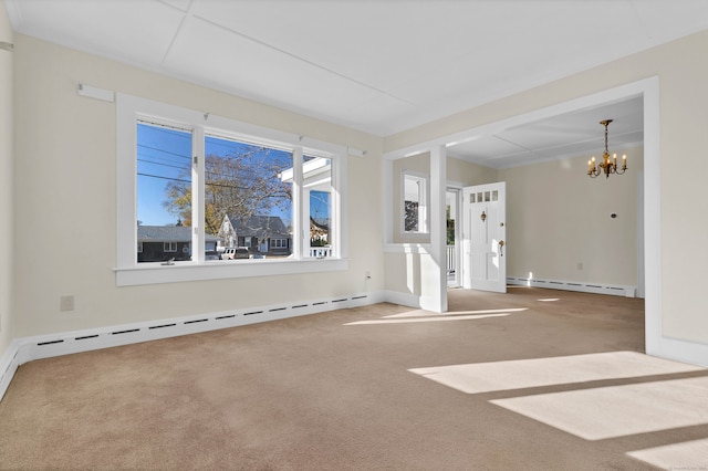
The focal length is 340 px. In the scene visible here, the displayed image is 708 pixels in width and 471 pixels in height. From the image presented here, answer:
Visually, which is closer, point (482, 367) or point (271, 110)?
point (482, 367)

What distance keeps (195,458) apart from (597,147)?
750 centimetres

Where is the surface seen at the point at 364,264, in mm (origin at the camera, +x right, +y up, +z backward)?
(163, -453, -5266)

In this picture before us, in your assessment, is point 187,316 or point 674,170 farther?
point 187,316

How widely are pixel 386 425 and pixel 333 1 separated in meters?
2.82

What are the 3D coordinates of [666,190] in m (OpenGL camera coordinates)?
(2.59, 0.37, -2.82)

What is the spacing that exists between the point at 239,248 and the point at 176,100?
1748 millimetres

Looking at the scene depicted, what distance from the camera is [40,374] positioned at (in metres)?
2.49

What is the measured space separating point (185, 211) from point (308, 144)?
1810mm

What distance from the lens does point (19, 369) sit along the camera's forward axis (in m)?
2.57

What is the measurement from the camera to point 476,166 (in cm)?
750

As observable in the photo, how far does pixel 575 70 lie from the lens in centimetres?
338

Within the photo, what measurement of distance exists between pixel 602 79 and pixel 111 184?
15.5ft

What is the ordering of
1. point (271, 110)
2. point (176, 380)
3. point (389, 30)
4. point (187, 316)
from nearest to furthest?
point (176, 380), point (389, 30), point (187, 316), point (271, 110)

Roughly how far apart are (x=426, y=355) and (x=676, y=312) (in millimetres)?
2051

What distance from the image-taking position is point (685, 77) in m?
2.76

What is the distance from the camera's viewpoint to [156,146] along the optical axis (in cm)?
357

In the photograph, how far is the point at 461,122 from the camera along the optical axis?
14.5ft

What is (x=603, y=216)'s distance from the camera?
6.39m

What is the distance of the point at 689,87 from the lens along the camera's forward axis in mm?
2727

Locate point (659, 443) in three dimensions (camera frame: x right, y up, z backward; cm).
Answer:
(146, -100, -163)

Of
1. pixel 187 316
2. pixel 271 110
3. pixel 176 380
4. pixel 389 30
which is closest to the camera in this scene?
pixel 176 380

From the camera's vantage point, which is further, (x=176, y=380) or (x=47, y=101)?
(x=47, y=101)
